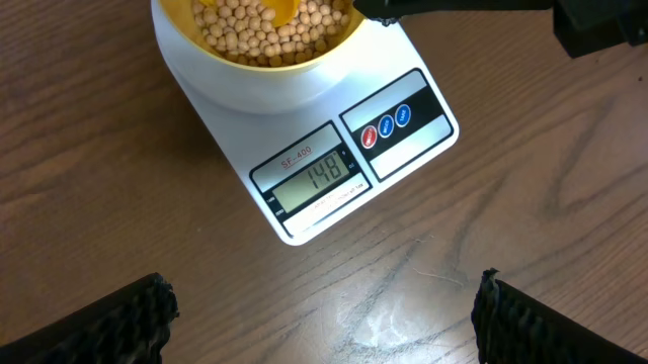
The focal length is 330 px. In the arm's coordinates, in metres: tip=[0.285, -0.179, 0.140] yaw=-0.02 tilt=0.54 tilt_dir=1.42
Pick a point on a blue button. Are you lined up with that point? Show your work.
Blue button: pixel (403, 111)
Spot straight below the gripper: (309, 243)
Offset right in the picture ~ 0.064 m
Offset up in the picture ~ 0.093 m
Picture right, in the arm's axes = (cos(yaw), sin(yaw)) = (cos(-0.02), sin(-0.02)) = (1.000, -0.020)
Picture up, in the arm's axes = (-sin(yaw), cos(yaw)) = (0.020, 1.000)
Move = offset right * picture right + offset up * picture up = 0.064 * (1.000, -0.020) + 0.093 * (0.020, 1.000) = (0.066, 0.092) m
New position = tip + move = (0.285, -0.179) + (0.066, 0.092) = (0.351, -0.087) m
Distance to move = sqrt(0.066**2 + 0.092**2) = 0.113 m
Lined up (within 0.02 m)? 0.113 >= 0.02, so no
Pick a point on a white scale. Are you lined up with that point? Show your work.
White scale: pixel (318, 156)
Spot straight below the gripper: (309, 243)
Offset right in the picture ~ 0.005 m
Offset up in the picture ~ 0.061 m
Picture right, in the arm's axes = (cos(yaw), sin(yaw)) = (cos(-0.02), sin(-0.02)) = (1.000, -0.020)
Picture up, in the arm's axes = (-sin(yaw), cos(yaw)) = (0.020, 1.000)
Move = offset right * picture right + offset up * picture up = 0.005 * (1.000, -0.020) + 0.061 * (0.020, 1.000) = (0.006, 0.061) m
New position = tip + move = (0.285, -0.179) + (0.006, 0.061) = (0.291, -0.118) m
Distance to move = sqrt(0.006**2 + 0.061**2) = 0.061 m
Lined up (within 0.02 m)? 0.061 >= 0.02, so no
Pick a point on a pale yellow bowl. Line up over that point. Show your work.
Pale yellow bowl: pixel (189, 33)
Spot straight below the gripper: (309, 243)
Offset right in the picture ~ -0.064 m
Offset up in the picture ~ 0.115 m
Picture right, in the arm's axes = (cos(yaw), sin(yaw)) = (cos(-0.02), sin(-0.02)) = (1.000, -0.020)
Picture up, in the arm's axes = (-sin(yaw), cos(yaw)) = (0.020, 1.000)
Move = offset right * picture right + offset up * picture up = -0.064 * (1.000, -0.020) + 0.115 * (0.020, 1.000) = (-0.062, 0.116) m
New position = tip + move = (0.285, -0.179) + (-0.062, 0.116) = (0.223, -0.063) m
Distance to move = sqrt((-0.062)**2 + 0.116**2) = 0.132 m
Lined up before the move (within 0.02 m)? 0.132 >= 0.02, so no
